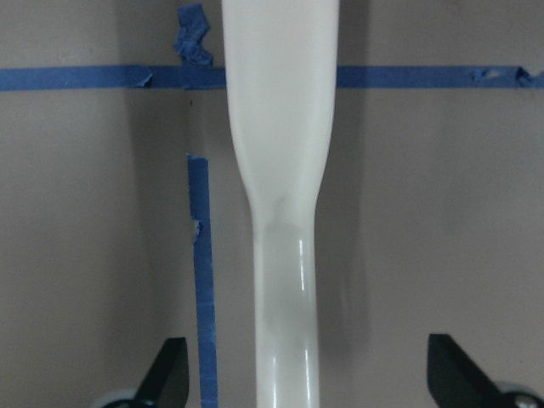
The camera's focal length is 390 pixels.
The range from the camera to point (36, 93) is 18.4 cm.
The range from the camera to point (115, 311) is 21.7 cm.
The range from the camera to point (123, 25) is 17.6 cm.
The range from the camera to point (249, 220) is 20.3 cm.
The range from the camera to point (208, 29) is 17.7 cm.
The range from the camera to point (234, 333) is 22.1 cm.
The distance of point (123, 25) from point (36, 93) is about 5.3 cm.
